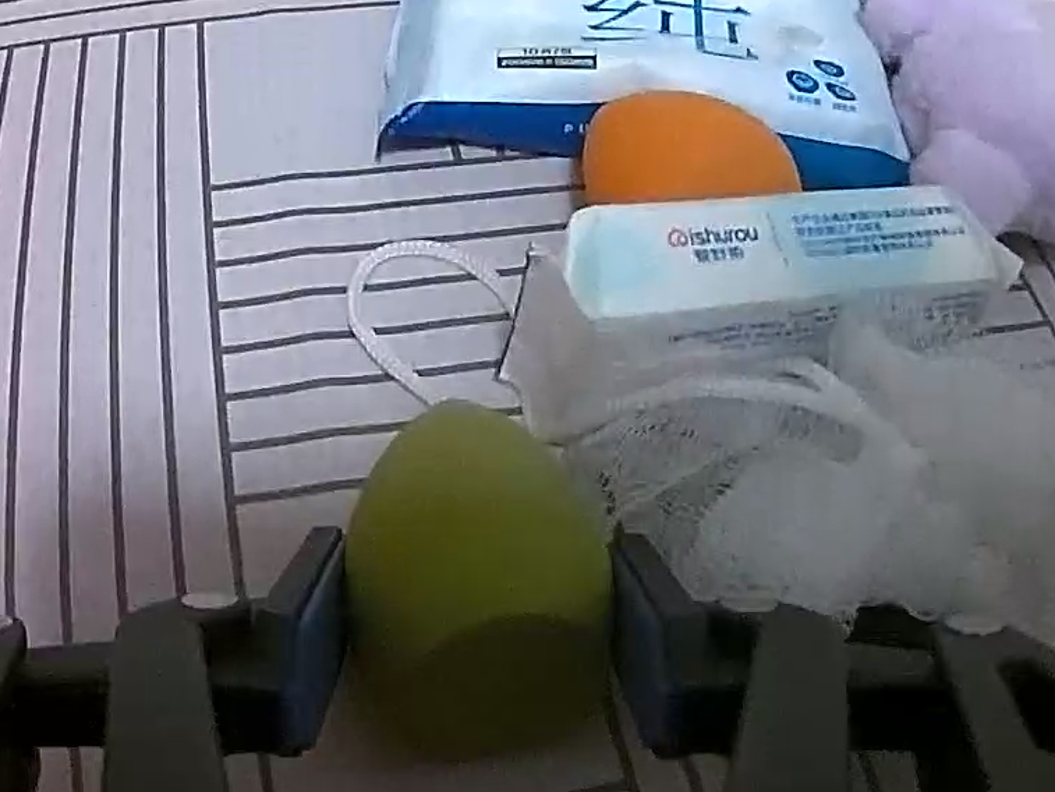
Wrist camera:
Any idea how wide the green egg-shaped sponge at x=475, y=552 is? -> 3.7cm
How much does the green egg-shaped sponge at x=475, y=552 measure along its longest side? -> 5.2cm
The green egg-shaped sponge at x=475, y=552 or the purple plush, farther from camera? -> the purple plush
